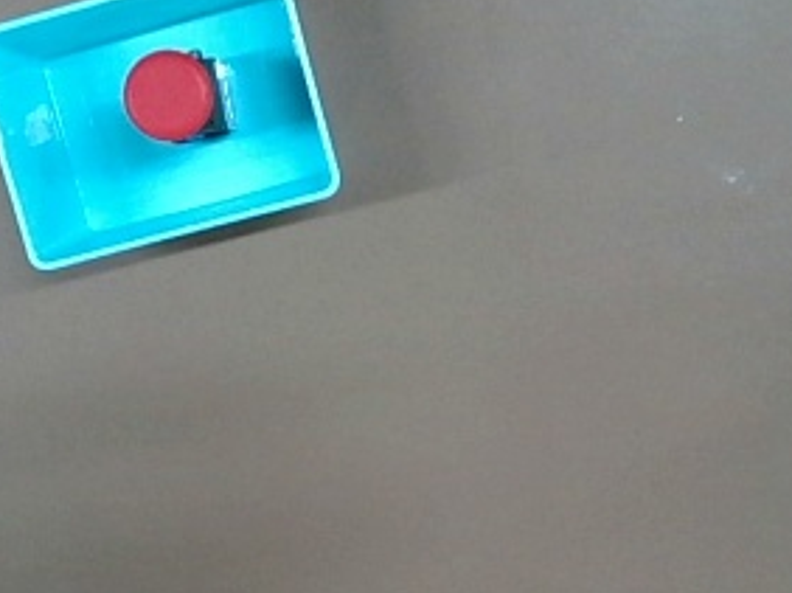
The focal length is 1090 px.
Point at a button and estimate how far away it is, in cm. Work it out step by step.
Location: (172, 94)
Edge pixels: (124, 95), (223, 95)
Apparent size = 223 - 124 = 99 px
True size: about 4.2 cm
Depth = focal length * true size / apparent size = 1090 * 4.2 / 99 = 46.2 cm
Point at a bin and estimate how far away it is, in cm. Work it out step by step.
Location: (26, 153)
Edge pixels: (1, 157), (309, 69)
Apparent size = sqrt((309 - 1)^2 + (157 - 69)^2) = 320 px
True size: about 15.3 cm
Depth = focal length * true size / apparent size = 1090 * 15.3 / 320 = 52.1 cm
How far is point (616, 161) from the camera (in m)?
0.535
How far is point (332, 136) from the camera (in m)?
0.540
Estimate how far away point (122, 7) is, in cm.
47.9
